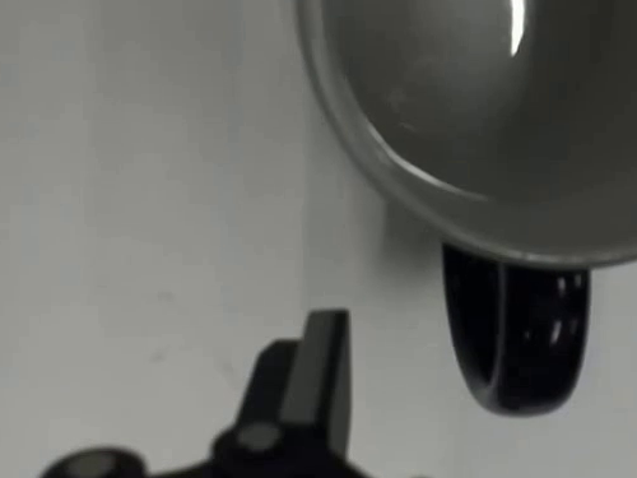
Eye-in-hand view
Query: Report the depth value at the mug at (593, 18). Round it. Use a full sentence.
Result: Looking through the camera, the mug at (593, 18) is about 22 centimeters away.
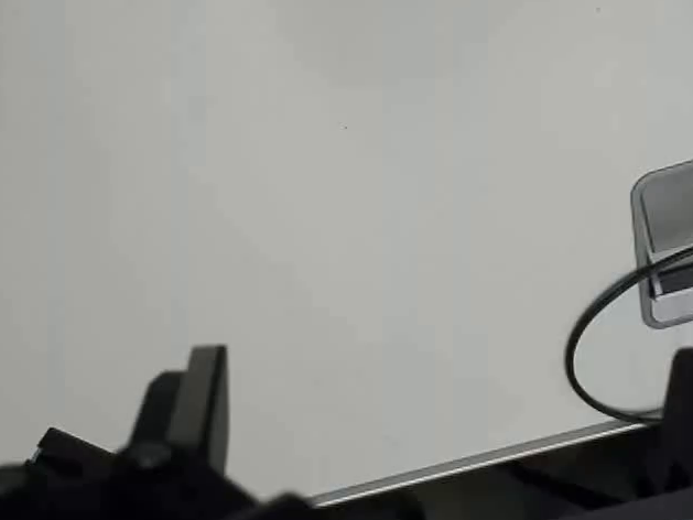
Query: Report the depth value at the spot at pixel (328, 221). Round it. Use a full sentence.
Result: Looking through the camera, the spot at pixel (328, 221) is about 65 centimeters away.
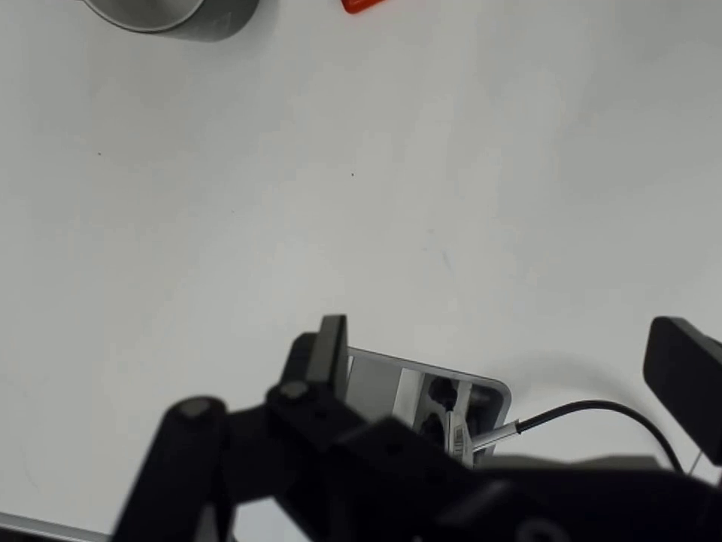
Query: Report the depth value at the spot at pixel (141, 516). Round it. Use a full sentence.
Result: Looking through the camera, the spot at pixel (141, 516) is about 9 centimeters away.
